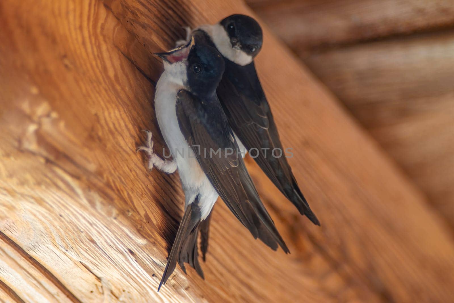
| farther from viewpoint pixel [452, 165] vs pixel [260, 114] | Pixel [452, 165]. |
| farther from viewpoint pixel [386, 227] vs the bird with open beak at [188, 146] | Pixel [386, 227]. |
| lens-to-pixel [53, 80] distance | 240 millimeters. |
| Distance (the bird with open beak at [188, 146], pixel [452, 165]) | 244 millimeters. |
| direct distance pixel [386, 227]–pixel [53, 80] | 291 millimeters. |
